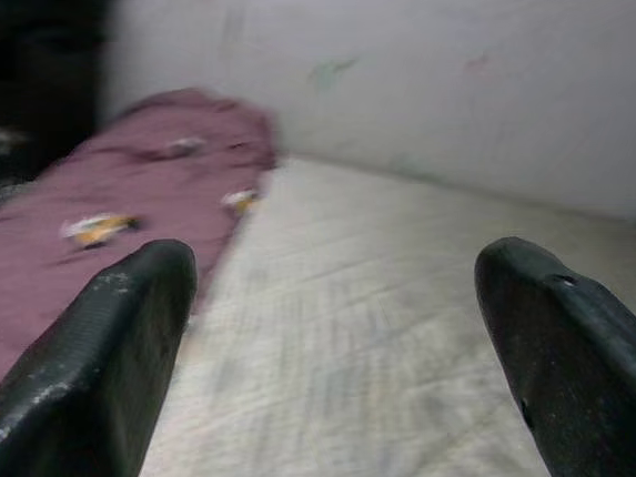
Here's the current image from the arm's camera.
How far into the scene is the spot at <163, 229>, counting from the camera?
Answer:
Around 87.0cm
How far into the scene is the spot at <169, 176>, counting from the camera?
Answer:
Around 106.0cm
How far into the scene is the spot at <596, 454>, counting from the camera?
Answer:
Around 6.5cm
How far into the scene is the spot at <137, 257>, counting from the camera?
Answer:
Around 8.4cm
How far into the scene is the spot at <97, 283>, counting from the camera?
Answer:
Around 7.4cm
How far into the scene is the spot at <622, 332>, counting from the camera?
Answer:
Around 6.4cm
